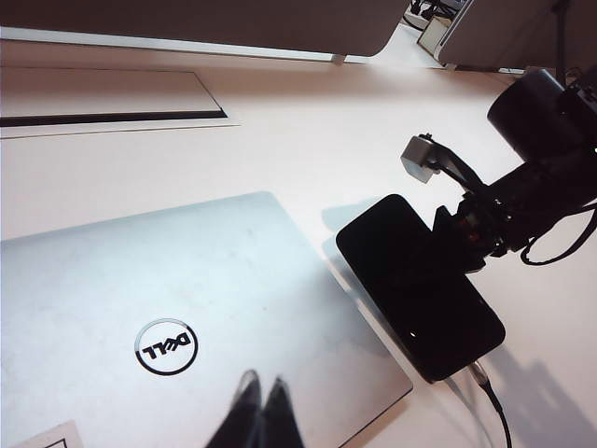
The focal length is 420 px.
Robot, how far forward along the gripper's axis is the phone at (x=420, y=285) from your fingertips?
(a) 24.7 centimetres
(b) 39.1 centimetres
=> a
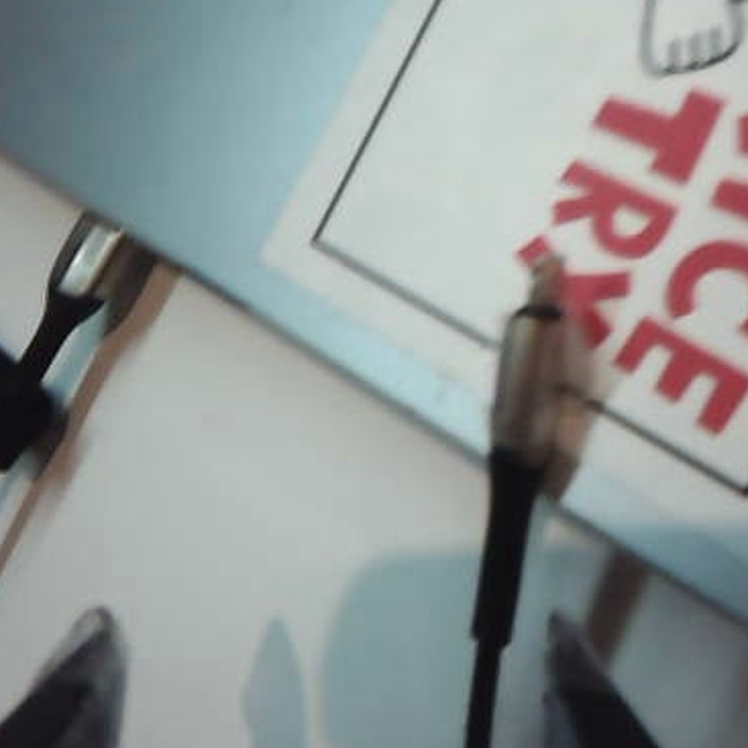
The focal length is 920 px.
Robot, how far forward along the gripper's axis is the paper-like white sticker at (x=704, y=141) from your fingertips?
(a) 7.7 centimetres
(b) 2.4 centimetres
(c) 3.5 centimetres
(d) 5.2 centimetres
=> d
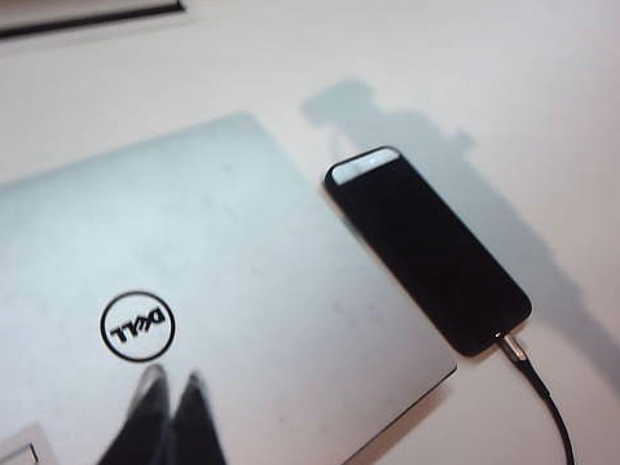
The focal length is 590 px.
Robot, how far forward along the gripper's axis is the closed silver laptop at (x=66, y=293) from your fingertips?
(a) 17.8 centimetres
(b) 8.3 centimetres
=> a
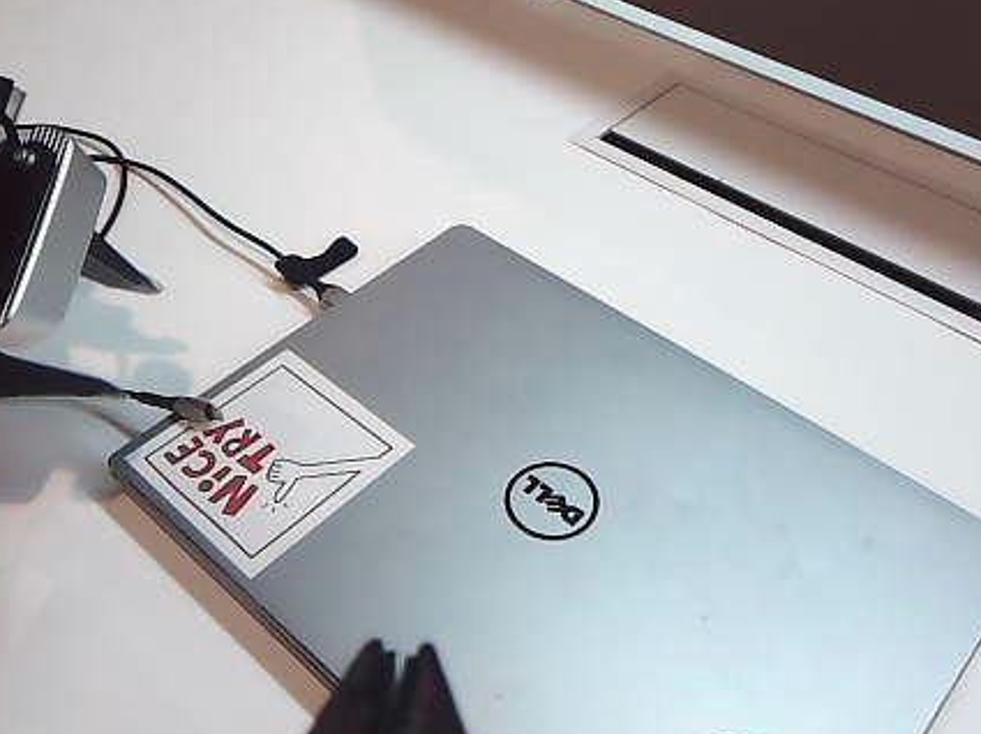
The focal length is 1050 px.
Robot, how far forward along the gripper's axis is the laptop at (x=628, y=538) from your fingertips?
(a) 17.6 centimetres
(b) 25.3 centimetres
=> b
